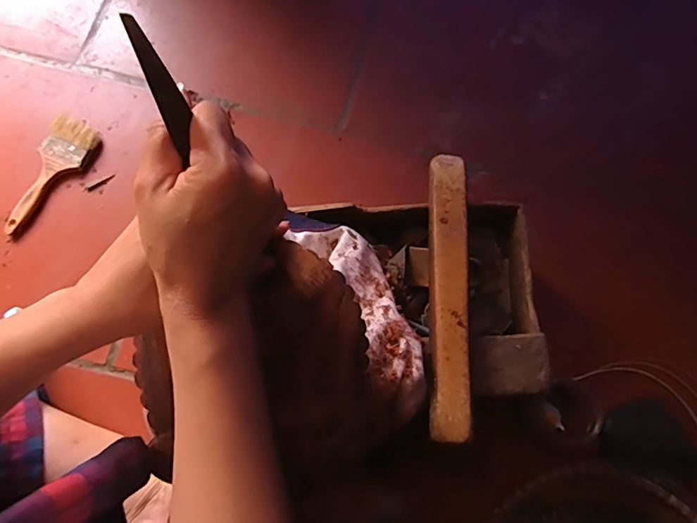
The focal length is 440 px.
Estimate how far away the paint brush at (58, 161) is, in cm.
60.4
